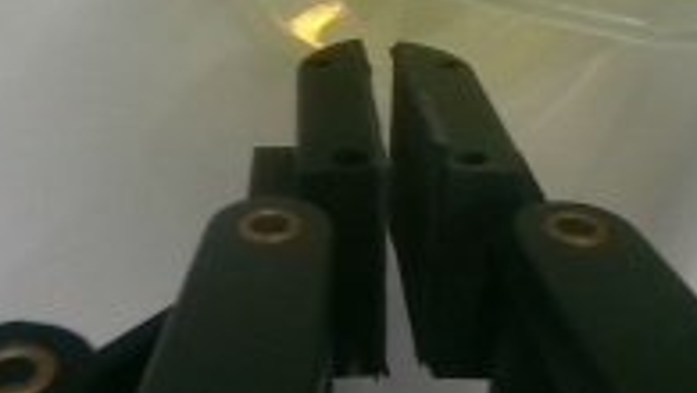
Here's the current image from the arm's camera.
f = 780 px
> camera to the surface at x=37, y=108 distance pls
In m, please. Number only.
0.121
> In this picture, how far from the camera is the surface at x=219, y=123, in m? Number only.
0.126
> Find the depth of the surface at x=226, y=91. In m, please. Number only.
0.128
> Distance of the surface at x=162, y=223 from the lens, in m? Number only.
0.119
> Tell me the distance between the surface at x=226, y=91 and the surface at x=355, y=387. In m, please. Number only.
0.051
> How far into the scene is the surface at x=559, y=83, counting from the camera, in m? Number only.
0.133
